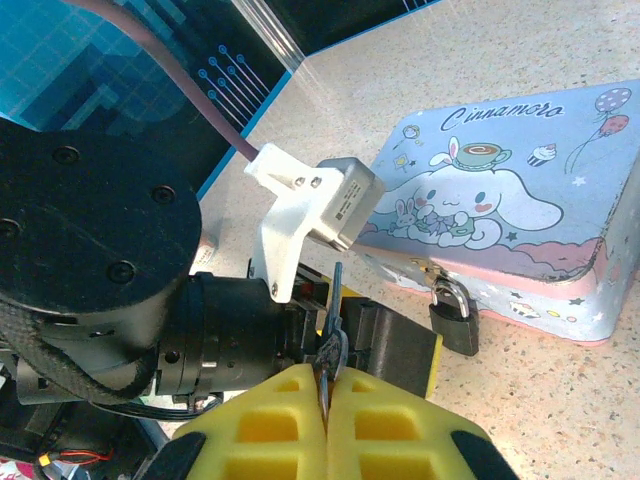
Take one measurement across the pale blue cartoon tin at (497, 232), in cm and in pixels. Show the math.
Actual span: about 14.3 cm
Endpoints: (497, 101), (497, 316)
Apparent span = 316 - 101 = 215 px
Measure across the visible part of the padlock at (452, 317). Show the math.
Actual span: about 2.8 cm
Endpoints: (431, 320), (476, 314)
Apparent span = sqrt((476 - 431)^2 + (320 - 314)^2) = 45 px
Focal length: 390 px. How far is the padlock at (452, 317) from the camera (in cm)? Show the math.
Distance from the camera = focal length * actual span / apparent span = 390 * 2.8 / 45 = 24.3 cm
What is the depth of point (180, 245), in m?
0.109
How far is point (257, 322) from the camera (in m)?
0.180
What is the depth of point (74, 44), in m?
0.659
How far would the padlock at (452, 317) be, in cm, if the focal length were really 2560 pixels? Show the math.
Distance from the camera = focal length * actual span / apparent span = 2560 * 2.8 / 45 = 159.3 cm
